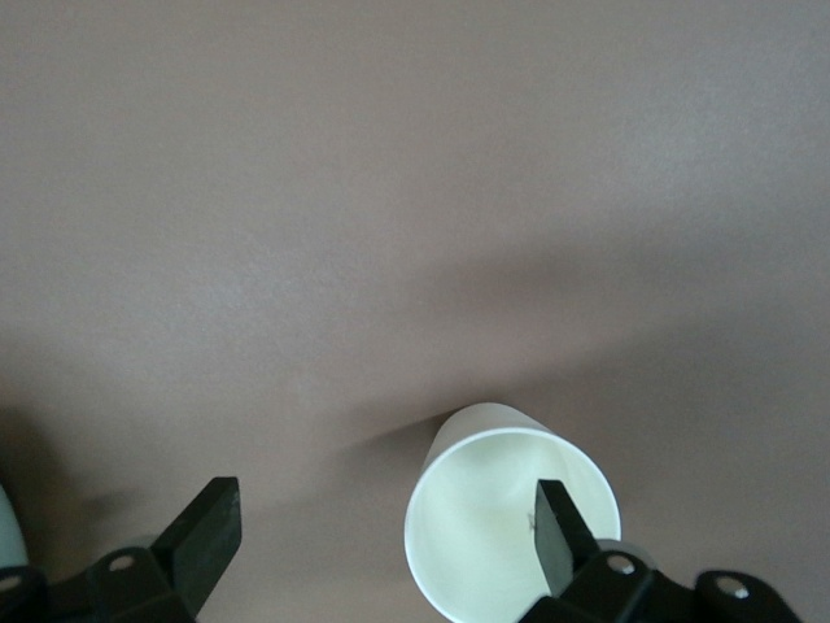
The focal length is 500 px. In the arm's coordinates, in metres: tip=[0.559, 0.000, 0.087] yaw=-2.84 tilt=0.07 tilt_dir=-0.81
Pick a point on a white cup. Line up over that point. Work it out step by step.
White cup: at (483, 513)
Going straight down, the gripper lands at: (404, 433)
Error right in the image ≈ 0.038 m
Error up in the image ≈ -0.039 m
Image right, in the arm's axes = (cos(yaw), sin(yaw)) = (cos(-2.84), sin(-2.84)) = (-0.955, -0.297)
Image up, in the arm's axes = (-sin(yaw), cos(yaw)) = (0.297, -0.955)
Move = error right · image right + error up · image up = 0.038 · (-0.955, -0.297) + (-0.039) · (0.297, -0.955) = (-0.048, 0.026) m
New position = tip + move = (0.559, 0.000) + (-0.048, 0.026) = (0.511, 0.026) m
Length of the move = √((-0.048)² + 0.026²) = 0.055 m
Lined up before moving (within 0.02 m)? 0.055 ≥ 0.02, so no
